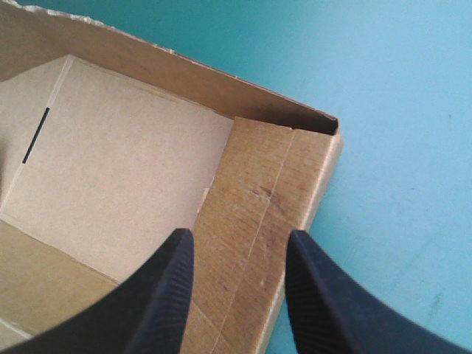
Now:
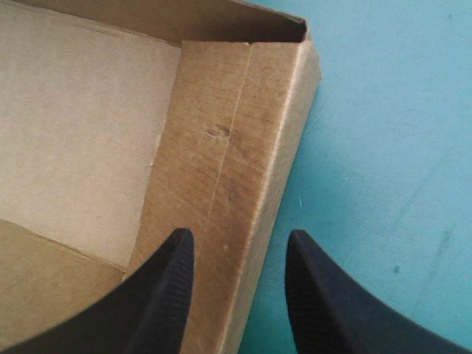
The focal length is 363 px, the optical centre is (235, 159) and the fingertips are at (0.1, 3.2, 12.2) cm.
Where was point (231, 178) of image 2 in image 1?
[270, 230]
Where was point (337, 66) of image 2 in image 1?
[353, 146]
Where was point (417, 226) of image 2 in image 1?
[413, 288]
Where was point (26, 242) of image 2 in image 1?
[72, 268]
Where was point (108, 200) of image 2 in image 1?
[148, 238]
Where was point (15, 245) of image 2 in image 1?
[64, 270]
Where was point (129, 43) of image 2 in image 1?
[183, 108]
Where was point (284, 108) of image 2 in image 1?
[317, 181]
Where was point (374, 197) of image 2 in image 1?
[377, 259]
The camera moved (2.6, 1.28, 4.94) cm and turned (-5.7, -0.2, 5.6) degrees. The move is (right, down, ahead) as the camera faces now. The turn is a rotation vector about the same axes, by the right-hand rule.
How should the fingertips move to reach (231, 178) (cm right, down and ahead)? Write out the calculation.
In image 1: (270, 230)
Lens distortion: small
With the camera's turn undone = (270, 230) rotated by (5.7, 0.2, -5.6) degrees = (276, 189)
Shift in x = 276 - 231 = 45 px
Pixels from centre = 276 - 235 = 41 px
Depth = (focal length * move right - pixels from centre * move ahead) / shift = (363 * 2.6 - 41 * 4.94) / 45 = (943.8 - 202.54) / 45 = 741.26 / 45 = 16.5 cm
Right of the camera = (x - centre x) * depth / focal length = (231 - 235) * 16.5 / 363 = -0.2 cm
Down from the camera = (y - centre y) * depth / focal length = (178 - 159) * 16.5 / 363 = 0.9 cm
From the fingertips = (right, down, depth) - fingertips = (-0.2, 0.9, 16.5) - (0.1, 3.2, 12.2) = (-0.3, -2.3, 4.3) cm
If I closed now, would that point be between the fingertips? no
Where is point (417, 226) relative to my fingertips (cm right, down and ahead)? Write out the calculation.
In image 1: (413, 288)
Lens distortion: small
With the camera's turn undone = (413, 288) rotated by (5.7, 0.2, -5.6) degrees = (419, 231)
Shift in y = 231 - 226 = 5 px, too small to triangulate
Depth ≈ 23.9 cm
Right of the camera = (x - centre x) * depth / focal length = (417 - 235) * 23.9 / 363 = 12.0 cm
Down from the camera = (y - centre y) * depth / focal length = (226 - 159) * 23.9 / 363 = 4.4 cm
From the fingertips = (right, down, depth) - fingertips = (12.0, 4.4, 23.9) - (0.1, 3.2, 12.2) = (11.9, 1.2, 11.7) cm
If I closed now, would that point be between the fingertips? no
